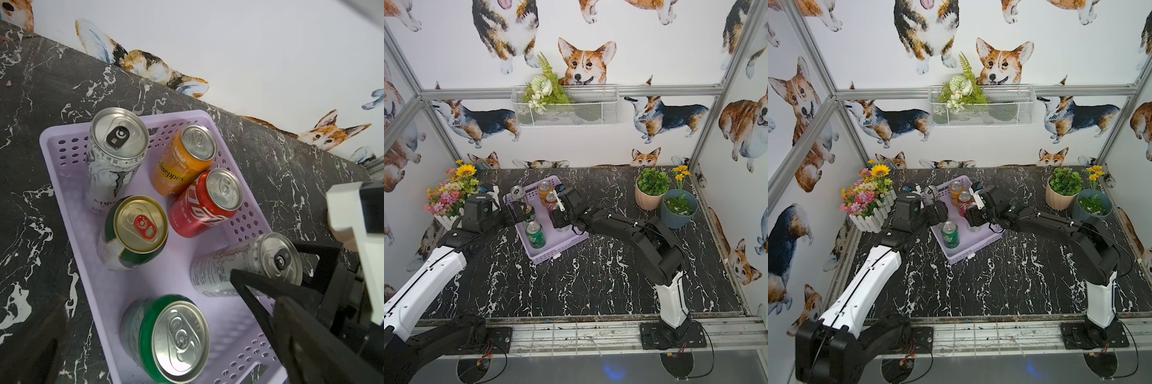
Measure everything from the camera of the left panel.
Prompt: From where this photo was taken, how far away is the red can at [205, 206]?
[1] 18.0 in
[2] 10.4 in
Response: 2

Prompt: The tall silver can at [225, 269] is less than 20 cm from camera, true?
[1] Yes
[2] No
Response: 2

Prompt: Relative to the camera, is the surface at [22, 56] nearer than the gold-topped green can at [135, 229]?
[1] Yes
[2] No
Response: 2

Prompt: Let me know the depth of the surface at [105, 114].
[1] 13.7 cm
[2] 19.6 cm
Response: 2

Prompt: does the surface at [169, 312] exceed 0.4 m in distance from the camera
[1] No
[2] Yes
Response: 1

